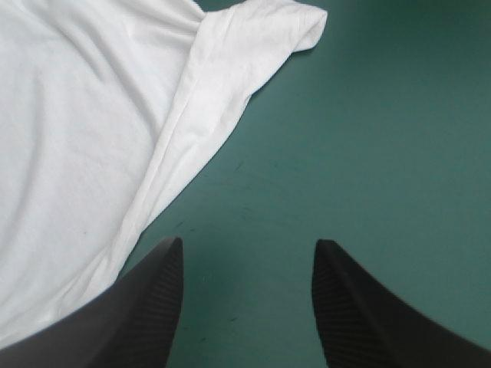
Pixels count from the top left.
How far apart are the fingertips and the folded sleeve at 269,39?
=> roughly 350 millimetres
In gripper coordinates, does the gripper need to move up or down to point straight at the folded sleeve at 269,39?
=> up
